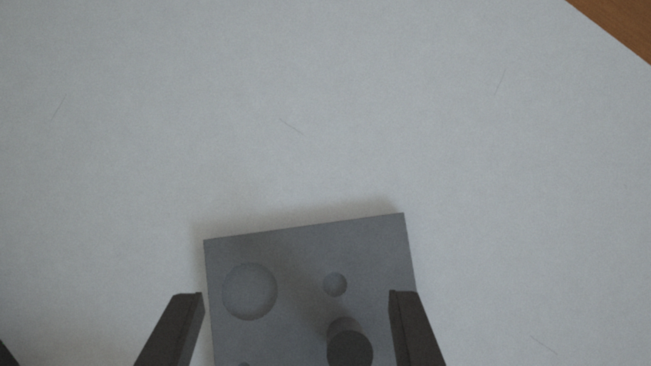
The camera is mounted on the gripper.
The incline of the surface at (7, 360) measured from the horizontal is 90 degrees.
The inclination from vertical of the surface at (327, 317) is 89 degrees.
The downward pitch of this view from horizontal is 81 degrees.
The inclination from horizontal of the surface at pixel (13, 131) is 0 degrees.
